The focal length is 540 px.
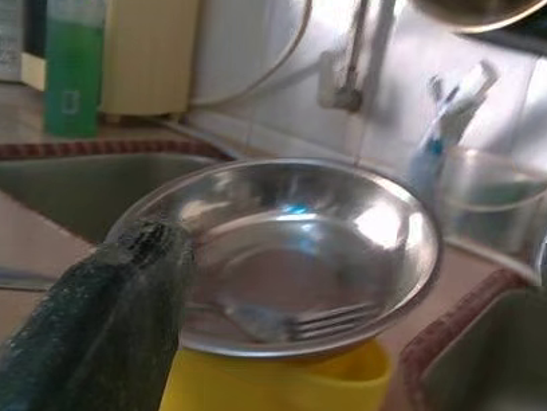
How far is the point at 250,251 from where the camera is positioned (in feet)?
0.910

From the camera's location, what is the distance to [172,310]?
9.0cm

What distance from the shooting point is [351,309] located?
0.759 feet

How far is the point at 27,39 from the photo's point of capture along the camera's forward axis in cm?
85.9

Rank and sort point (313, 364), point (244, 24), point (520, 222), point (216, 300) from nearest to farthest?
point (313, 364) → point (216, 300) → point (520, 222) → point (244, 24)

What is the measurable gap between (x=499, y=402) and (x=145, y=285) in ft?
1.785

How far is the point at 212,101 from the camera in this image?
86.6 centimetres

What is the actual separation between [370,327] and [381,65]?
0.561 m

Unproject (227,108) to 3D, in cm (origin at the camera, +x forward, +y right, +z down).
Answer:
(85.8, -7.0, -15.2)

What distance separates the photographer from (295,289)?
0.251 metres

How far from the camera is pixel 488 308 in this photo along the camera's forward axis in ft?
1.490

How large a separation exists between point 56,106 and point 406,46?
43.4 centimetres

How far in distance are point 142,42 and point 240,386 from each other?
0.666 m

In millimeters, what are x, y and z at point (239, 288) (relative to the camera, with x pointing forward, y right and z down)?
(250, -15, 38)

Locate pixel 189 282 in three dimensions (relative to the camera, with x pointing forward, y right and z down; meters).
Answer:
(0.102, -0.015, 0.014)

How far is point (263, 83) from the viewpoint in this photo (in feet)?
2.659

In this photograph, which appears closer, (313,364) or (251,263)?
(313,364)

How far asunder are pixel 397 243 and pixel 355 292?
0.035 m

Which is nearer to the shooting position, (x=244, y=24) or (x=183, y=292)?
(x=183, y=292)

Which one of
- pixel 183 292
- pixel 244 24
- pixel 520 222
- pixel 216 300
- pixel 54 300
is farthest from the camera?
pixel 244 24

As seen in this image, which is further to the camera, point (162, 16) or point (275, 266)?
point (162, 16)

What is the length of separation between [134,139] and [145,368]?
69.8 cm

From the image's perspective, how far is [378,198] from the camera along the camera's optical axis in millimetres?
281
